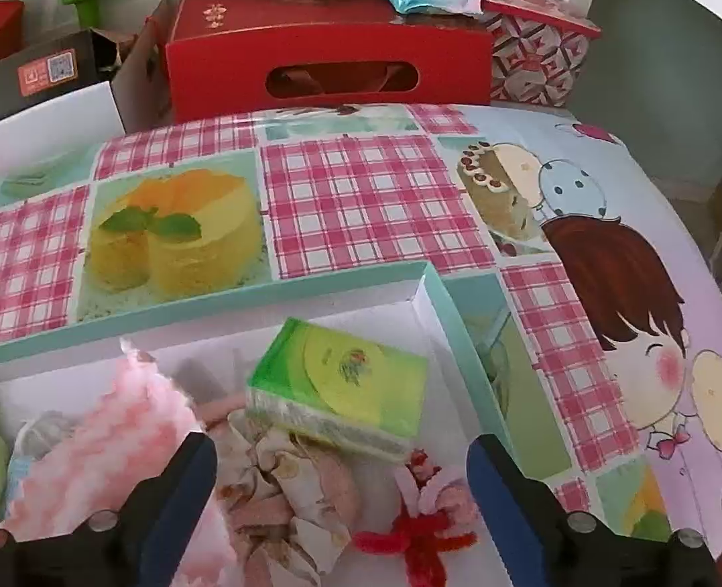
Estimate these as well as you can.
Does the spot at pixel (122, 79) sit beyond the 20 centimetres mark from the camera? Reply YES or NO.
YES.
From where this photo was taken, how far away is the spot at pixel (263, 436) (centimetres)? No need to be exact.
14
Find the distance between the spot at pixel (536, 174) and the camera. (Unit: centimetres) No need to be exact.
28
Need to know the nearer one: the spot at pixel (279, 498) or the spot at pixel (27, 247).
spot at pixel (279, 498)
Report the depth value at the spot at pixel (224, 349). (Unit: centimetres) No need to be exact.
18
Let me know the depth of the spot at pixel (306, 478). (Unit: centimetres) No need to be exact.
14
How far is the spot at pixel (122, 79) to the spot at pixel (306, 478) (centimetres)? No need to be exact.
36
